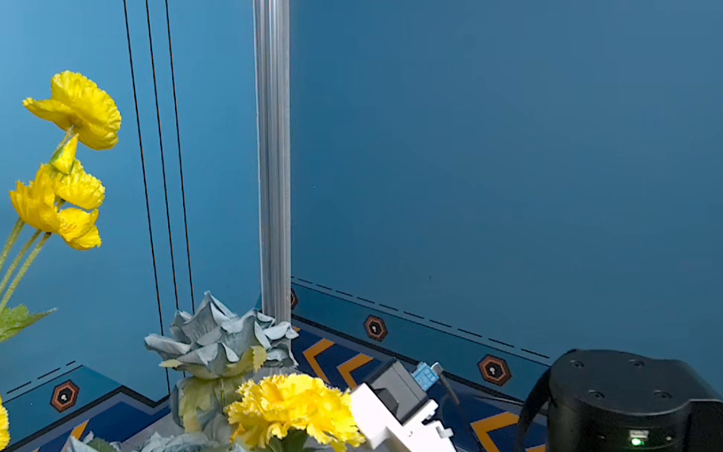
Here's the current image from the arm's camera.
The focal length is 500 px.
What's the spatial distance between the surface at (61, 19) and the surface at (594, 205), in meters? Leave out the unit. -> 0.676
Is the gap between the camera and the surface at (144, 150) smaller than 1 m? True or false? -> true
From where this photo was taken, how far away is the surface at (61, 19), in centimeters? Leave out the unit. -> 56.5
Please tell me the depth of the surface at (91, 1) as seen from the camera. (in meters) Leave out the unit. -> 0.596
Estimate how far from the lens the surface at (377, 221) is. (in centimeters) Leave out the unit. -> 85.3
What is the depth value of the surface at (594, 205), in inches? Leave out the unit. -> 27.2
